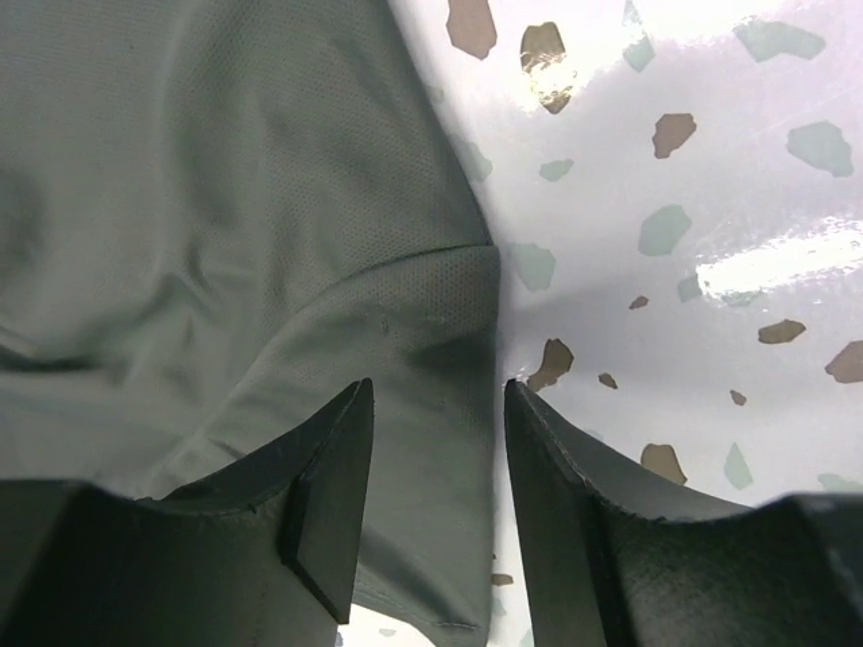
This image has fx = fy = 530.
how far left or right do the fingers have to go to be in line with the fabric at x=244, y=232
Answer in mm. left 65 millimetres
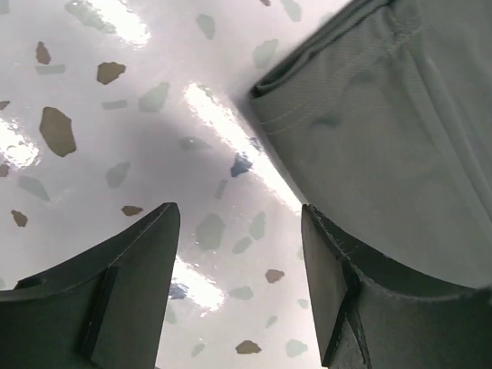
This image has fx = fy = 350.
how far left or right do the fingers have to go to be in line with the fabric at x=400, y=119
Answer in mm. right 91 millimetres
